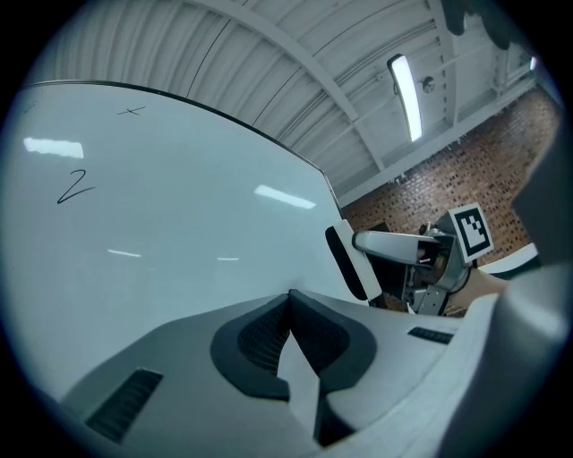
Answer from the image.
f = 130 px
(1) How far into the scene is point x=246, y=157, counting from the camera? Measure in inches. A rough figure will do. Tell me briefly.
Solution: Point x=246, y=157 lies at roughly 9 inches from the camera.
(2) Estimate how far point x=405, y=183 lies from point x=262, y=182 in the physical scene. Measure in inches. A rough figure will do. Answer in a sentence.
Solution: Measured in 3D, the distance from point x=262, y=182 to point x=405, y=183 is 95 inches.
(3) camera to point x=262, y=182 distance pls
Measure in inches. A rough figure will do. Tell me briefly.
Solution: The range from the camera to point x=262, y=182 is 9 inches.
(4) What's the distance to point x=405, y=183 from the camera position? Measure in inches. A rough figure will do. Tell me briefly.
Solution: The camera depth at point x=405, y=183 is 65 inches.
(5) Which one is more in the foreground, point x=345, y=216 or point x=315, y=160? Answer in a sentence.
Solution: The nearer to the camera, of point x=345, y=216 and point x=315, y=160, is point x=315, y=160.
(6) Say how far point x=241, y=284 is from point x=315, y=160. Measure in inches. A rough figure will do. Answer in a sentence.
Solution: Measured in 3D, the distance from point x=241, y=284 to point x=315, y=160 is 78 inches.
